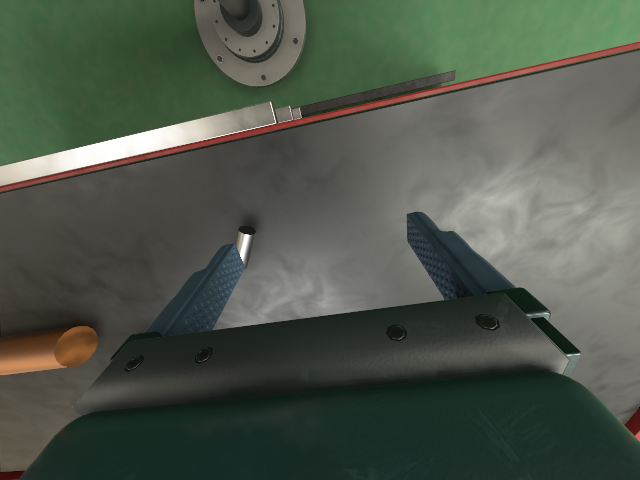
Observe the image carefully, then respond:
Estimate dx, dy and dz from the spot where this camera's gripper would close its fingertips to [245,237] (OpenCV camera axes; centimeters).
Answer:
(-8.4, -0.4, 10.7)

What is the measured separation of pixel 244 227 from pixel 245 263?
4.5 centimetres

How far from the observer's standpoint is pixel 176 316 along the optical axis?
3.88 inches

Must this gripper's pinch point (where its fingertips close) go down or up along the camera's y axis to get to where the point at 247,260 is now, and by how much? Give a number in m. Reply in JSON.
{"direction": "down", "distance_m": 0.024}

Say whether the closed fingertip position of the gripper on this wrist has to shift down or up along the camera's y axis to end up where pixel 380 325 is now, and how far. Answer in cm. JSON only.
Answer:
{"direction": "down", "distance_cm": 2.0}

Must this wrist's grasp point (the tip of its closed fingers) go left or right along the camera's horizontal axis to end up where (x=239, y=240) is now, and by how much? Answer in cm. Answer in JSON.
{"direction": "left", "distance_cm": 9.2}

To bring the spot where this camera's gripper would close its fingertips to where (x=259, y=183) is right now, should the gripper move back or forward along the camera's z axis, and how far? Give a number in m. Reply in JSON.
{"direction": "forward", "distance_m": 0.097}

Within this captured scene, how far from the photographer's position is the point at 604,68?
0.20 m

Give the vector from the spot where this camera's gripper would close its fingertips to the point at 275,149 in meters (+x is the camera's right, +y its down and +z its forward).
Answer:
(-0.045, -0.092, 0.081)

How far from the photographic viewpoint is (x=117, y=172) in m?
0.25

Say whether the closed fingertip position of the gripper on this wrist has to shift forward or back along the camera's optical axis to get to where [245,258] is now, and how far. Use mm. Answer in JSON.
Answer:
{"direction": "forward", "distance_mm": 124}

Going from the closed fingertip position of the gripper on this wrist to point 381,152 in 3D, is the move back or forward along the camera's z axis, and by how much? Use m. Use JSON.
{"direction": "forward", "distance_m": 0.080}

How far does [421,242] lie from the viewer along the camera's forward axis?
0.12m

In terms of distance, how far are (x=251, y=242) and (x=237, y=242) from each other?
0.051 ft

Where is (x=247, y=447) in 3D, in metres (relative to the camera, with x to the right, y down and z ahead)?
(-0.013, 0.037, 0.041)

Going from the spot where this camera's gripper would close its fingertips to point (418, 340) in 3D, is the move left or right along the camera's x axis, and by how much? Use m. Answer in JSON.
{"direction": "right", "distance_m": 0.022}

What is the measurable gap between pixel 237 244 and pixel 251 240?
0.054 ft

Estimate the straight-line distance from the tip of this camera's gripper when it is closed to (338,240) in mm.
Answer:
131

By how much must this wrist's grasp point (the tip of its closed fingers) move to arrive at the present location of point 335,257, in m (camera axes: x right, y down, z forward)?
(0.019, 0.021, 0.141)

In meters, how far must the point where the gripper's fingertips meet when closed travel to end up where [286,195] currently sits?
0.12
